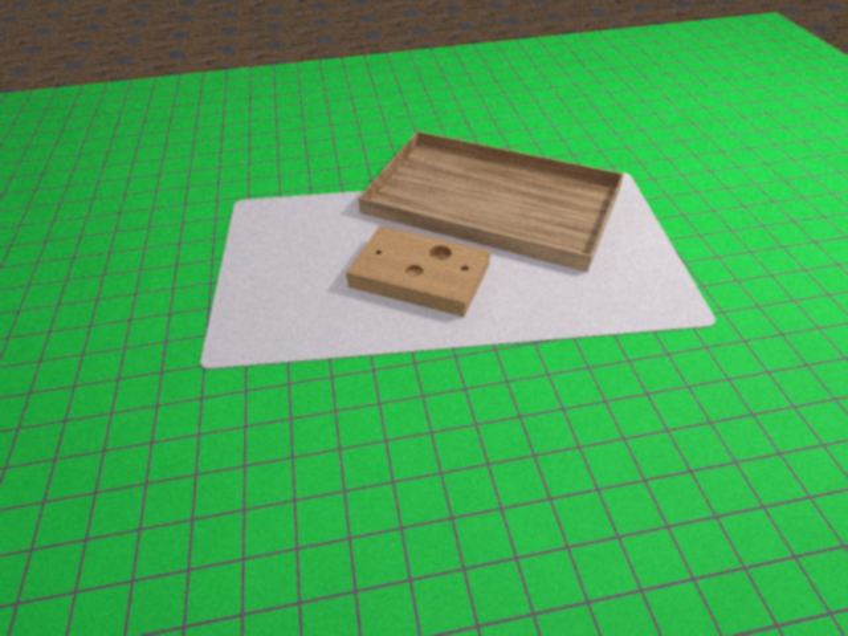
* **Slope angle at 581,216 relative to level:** 0 deg
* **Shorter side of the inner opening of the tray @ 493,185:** 5.2 inches
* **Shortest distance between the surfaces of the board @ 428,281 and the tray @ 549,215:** 0.9 inches
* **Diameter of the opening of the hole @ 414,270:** 0.6 inches
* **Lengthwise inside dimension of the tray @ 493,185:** 8.6 inches
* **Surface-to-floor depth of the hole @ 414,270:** 0.2 inches
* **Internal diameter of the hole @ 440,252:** 0.8 inches
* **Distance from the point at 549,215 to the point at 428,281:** 6.2 inches
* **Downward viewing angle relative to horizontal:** 46 deg
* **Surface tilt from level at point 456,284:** 0 deg
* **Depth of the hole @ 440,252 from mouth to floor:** 0.4 inches
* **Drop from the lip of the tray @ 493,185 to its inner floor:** 0.6 inches
